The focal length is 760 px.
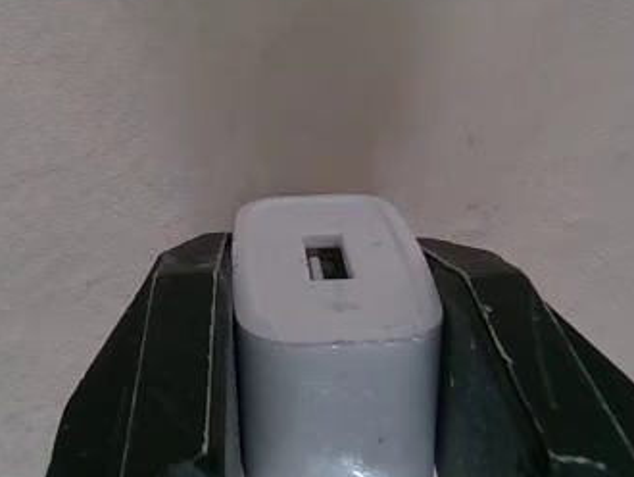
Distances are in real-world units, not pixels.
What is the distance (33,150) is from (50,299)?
0.024 metres

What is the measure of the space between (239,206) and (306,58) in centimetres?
2.4

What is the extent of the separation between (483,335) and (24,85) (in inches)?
2.86

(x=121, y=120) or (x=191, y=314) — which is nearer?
(x=191, y=314)

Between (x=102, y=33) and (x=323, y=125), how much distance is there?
34 mm

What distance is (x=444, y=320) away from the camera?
0.269 feet

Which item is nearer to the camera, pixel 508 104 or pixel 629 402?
pixel 629 402

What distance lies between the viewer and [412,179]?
0.113m

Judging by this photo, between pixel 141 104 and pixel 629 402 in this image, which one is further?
pixel 141 104

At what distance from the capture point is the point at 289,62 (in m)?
0.107

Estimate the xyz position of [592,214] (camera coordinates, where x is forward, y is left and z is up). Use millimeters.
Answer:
(118, -41, 4)

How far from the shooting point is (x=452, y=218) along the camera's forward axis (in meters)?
0.115

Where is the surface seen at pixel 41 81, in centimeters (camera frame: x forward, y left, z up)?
(10.5, 4.0, 2.2)

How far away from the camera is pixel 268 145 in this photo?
0.111 meters

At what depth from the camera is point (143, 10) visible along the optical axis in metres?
0.102

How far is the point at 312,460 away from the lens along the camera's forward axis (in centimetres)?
8.2

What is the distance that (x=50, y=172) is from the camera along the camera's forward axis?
0.364ft

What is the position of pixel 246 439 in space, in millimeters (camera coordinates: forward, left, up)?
(84, 8, -22)

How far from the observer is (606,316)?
127 millimetres

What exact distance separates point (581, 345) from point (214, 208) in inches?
2.29

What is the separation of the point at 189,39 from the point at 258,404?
0.052m
